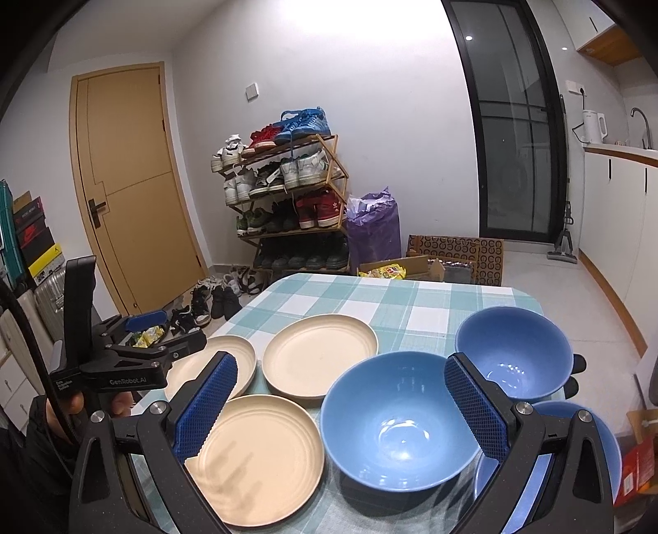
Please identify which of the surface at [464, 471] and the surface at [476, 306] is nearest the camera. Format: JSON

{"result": "surface at [464, 471]"}

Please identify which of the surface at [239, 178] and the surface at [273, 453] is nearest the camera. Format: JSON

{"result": "surface at [273, 453]"}

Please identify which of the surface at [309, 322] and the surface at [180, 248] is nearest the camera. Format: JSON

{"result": "surface at [309, 322]"}

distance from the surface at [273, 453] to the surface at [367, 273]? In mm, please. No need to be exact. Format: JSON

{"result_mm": 853}

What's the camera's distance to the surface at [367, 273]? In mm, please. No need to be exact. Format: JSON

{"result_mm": 1044}

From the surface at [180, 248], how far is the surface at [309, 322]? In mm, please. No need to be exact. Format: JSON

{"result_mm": 1942}

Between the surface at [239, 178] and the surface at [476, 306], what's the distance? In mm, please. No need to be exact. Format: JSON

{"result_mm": 1209}

